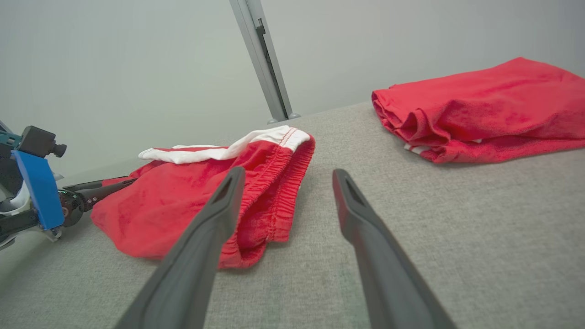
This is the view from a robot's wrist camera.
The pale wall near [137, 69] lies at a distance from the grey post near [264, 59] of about 357 millimetres.
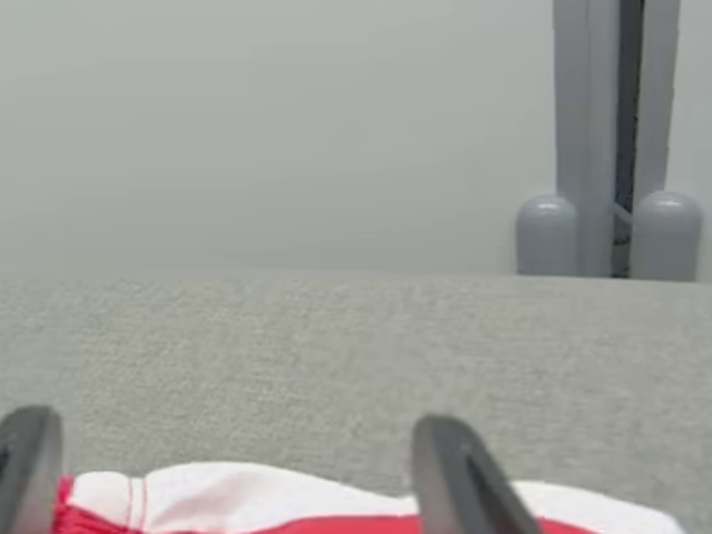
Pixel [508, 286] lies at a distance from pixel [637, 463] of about 110 millimetres.
